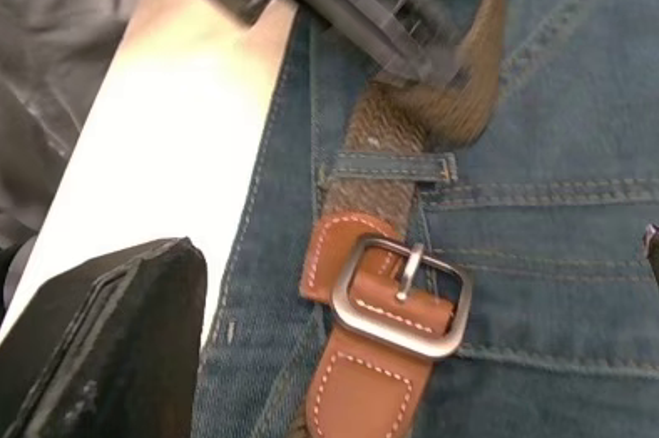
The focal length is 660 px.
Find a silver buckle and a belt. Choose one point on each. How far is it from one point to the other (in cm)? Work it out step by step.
Silver buckle: at (355, 320), depth ≈ 18.5 cm
Belt: at (393, 328), depth ≈ 18.5 cm
Offset in the image plane ≈ 1.1 cm
Depth offset = 18.5 - 18.5 = 0.0 cm
Total distance = √(offset in the image plane² + depth offset²) = √(1.1² + 0.0²) = 1.1 cm
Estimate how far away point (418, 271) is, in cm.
20.7
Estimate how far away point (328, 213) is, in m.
0.21
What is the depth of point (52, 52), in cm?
66.3
